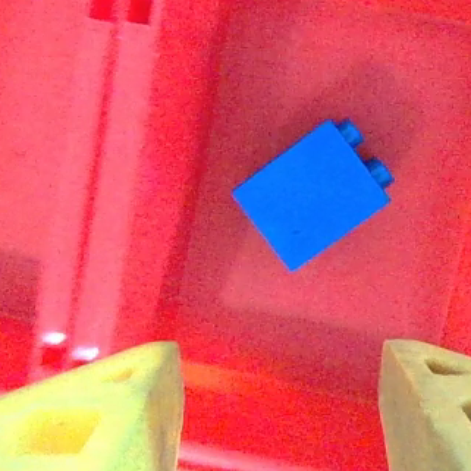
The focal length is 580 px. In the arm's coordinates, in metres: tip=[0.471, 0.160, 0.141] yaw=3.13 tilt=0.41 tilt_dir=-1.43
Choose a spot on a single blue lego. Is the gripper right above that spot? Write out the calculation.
Single blue lego: at (313, 194)
Going straight down, the gripper lands at: (297, 255)
Gap right in the picture ≈ 0.005 m
Gap up in the picture ≈ 0.019 m
Picture right, in the arm's axes = (cos(yaw), sin(yaw)) = (cos(3.13), sin(3.13)) = (-1.000, 0.012)
Picture up, in the arm's axes = (-sin(yaw), cos(yaw)) = (-0.012, -1.000)
Move = gap right · picture right + gap up · picture up = 0.005 · (-1.000, 0.012) + 0.019 · (-0.012, -1.000) = (-0.005, -0.019) m
New position = tip + move = (0.471, 0.160) + (-0.005, -0.019) = (0.466, 0.141) m
Length of the move = √((-0.005)² + (-0.019)²) = 0.01965 m
Lined up (within 0.02 m)? 0.01965 < 0.02, so yes
